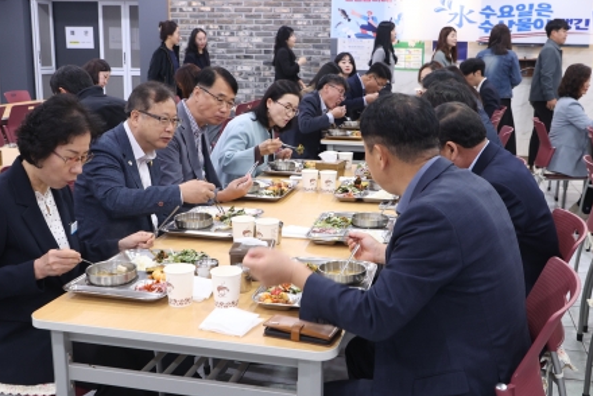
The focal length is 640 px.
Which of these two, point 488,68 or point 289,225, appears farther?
point 488,68

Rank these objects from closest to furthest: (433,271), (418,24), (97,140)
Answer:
(433,271) < (97,140) < (418,24)

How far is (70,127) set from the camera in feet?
6.65

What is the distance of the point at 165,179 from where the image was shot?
298 centimetres

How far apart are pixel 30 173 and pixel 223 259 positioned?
69 centimetres

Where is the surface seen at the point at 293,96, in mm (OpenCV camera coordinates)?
(-20, -616, 3846)

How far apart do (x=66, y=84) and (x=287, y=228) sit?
2590 mm

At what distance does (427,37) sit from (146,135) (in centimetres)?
711

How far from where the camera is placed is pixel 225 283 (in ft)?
5.94

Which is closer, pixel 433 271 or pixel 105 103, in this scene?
pixel 433 271

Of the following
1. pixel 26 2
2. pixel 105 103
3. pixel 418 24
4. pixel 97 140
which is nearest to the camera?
pixel 97 140

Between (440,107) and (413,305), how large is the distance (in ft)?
3.97

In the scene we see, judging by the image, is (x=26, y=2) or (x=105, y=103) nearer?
(x=105, y=103)

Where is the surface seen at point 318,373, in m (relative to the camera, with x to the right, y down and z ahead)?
(0.06, 0.44, 1.62)

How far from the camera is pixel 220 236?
8.04 feet

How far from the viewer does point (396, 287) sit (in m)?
1.50

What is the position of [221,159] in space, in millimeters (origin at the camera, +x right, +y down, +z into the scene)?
(-436, -225, 3741)

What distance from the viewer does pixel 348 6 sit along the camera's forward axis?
909 cm

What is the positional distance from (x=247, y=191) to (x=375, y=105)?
1447 mm

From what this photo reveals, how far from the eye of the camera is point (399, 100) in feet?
5.52

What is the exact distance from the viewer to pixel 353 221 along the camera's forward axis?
2.64 meters

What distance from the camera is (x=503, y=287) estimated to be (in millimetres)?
1564

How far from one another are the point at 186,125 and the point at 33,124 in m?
1.21
